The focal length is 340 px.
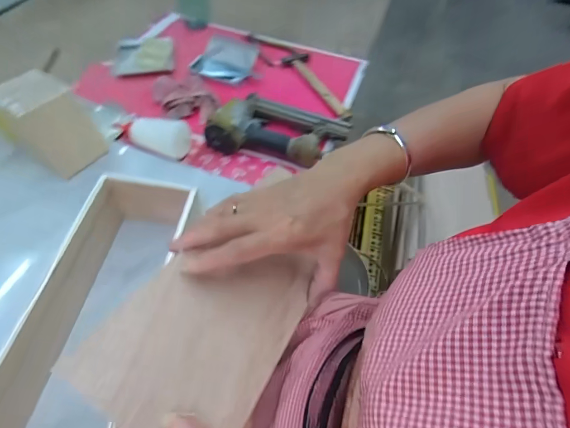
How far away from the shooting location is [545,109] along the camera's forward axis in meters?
0.282

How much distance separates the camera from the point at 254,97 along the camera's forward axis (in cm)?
66.9

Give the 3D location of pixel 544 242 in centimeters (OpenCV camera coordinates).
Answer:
(15.1, 1.7, 20.5)

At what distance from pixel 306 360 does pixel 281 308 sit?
0.497 ft

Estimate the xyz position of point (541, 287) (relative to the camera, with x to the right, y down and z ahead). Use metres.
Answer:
(0.135, 0.039, 0.184)

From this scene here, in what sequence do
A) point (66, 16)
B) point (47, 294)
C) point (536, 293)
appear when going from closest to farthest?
1. point (536, 293)
2. point (47, 294)
3. point (66, 16)

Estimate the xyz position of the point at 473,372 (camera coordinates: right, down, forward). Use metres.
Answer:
(0.103, 0.087, 0.190)

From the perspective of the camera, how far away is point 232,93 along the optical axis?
29.19 inches

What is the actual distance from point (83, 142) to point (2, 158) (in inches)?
4.75

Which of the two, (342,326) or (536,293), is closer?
(536,293)

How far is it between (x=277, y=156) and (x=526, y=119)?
37.8cm

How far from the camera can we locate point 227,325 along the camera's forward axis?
0.284 meters

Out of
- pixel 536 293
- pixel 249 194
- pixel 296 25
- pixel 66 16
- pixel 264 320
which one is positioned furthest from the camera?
pixel 296 25

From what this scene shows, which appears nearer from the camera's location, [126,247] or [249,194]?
[249,194]

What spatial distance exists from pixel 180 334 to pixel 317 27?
1.378m

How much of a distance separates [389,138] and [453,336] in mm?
199

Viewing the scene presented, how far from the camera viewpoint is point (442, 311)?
22.5cm

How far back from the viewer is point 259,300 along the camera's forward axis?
1.016ft

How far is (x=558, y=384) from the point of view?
15.9 cm

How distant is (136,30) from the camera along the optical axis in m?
1.522

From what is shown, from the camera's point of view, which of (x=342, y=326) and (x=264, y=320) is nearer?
(x=264, y=320)

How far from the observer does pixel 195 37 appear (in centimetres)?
88.6

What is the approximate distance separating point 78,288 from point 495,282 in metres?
0.457
